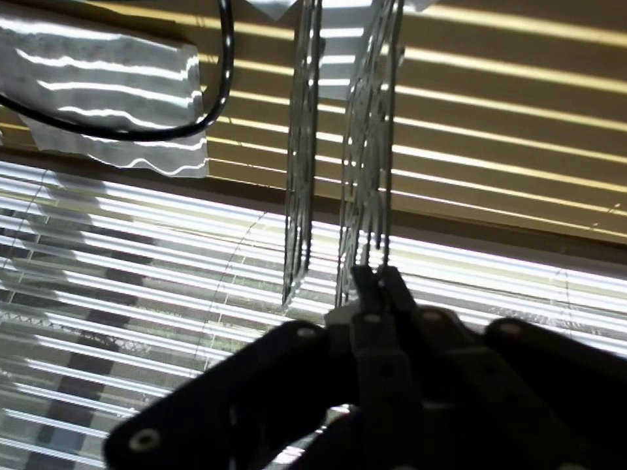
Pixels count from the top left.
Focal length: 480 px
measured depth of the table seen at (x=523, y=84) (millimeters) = 310
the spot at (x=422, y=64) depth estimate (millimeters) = 312
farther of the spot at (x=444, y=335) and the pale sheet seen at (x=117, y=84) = pale sheet seen at (x=117, y=84)
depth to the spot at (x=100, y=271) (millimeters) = 464
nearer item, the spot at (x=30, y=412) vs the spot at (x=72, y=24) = spot at (x=72, y=24)
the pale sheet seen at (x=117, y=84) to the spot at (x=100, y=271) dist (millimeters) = 193
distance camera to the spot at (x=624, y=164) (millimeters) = 354
